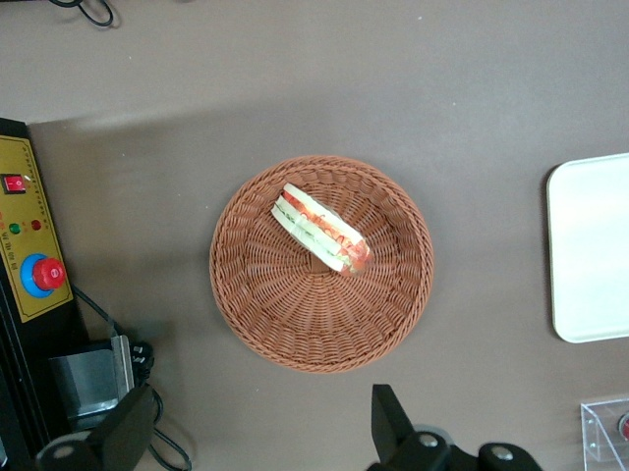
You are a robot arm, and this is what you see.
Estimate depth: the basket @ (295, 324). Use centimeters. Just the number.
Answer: 55.4
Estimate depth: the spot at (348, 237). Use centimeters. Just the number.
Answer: 42.1
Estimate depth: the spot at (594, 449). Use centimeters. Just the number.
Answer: 59.0
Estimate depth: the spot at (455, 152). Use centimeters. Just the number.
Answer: 52.8
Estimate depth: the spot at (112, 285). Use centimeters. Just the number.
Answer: 56.1
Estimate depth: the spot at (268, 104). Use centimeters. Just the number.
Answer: 52.2
